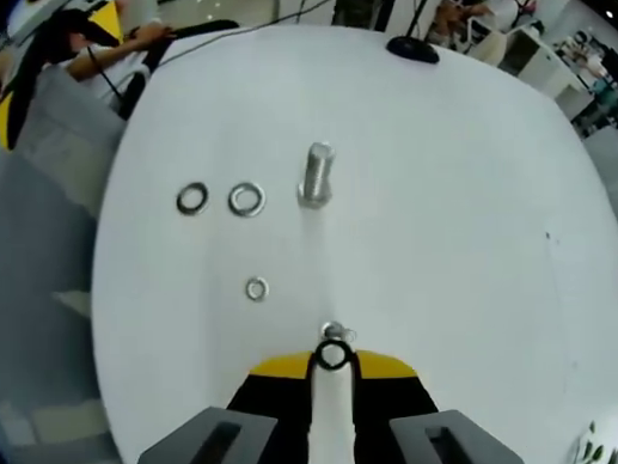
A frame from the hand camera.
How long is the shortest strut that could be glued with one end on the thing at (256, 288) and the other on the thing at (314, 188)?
76 mm
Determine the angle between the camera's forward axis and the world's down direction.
22 degrees
